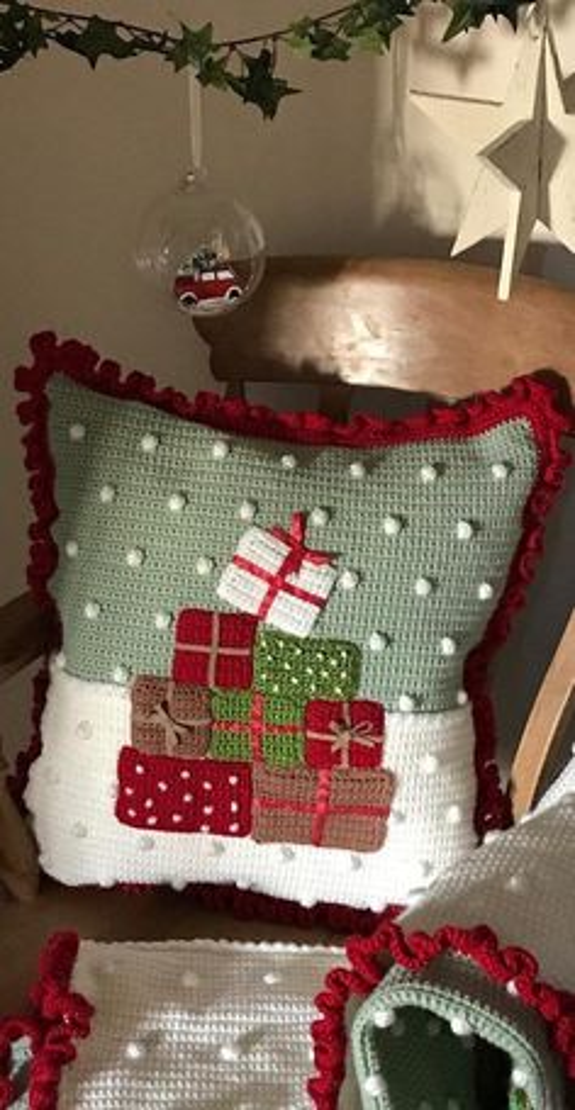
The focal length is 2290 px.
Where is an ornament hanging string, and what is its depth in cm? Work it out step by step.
Position in the image: (196, 127)
Edge pixels: (191, 66), (198, 178)
Size in pixels = √((198 − 191)² + (178 − 66)²) = 112 px
Real size ≈ 10.1 cm
Distance from the camera = focal length × real size ÷ size in pixels = 2290 × 10.1 ÷ 112 = 206.5 cm
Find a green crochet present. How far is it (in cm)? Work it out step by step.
Position in the image: (305, 668)
Edge pixels: (257, 658), (359, 675)
Size in pixels = √((359 − 257)² + (675 − 658)²) = 103 px
Real size ≈ 9.1 cm
Distance from the camera = focal length × real size ÷ size in pixels = 2290 × 9.1 ÷ 103 = 202.3 cm
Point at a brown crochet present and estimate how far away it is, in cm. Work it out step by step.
Position in the image: (322, 806)
Edge pixels: (254, 804), (388, 809)
Size in pixels = √((388 − 254)² + (809 − 804)²) = 134 px
Real size ≈ 11.9 cm
Distance from the camera = focal length × real size ÷ size in pixels = 2290 × 11.9 ÷ 134 = 203.4 cm
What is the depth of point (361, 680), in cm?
200.6
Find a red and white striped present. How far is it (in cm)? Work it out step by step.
Position in the image: (278, 578)
Edge pixels: (237, 551), (322, 604)
Size in pixels = √((322 − 237)² + (604 − 551)²) = 100 px
Real size ≈ 8.8 cm
Distance from the camera = focal length × real size ÷ size in pixels = 2290 × 8.8 ÷ 100 = 201.5 cm
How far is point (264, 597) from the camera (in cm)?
200.1
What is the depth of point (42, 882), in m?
2.13
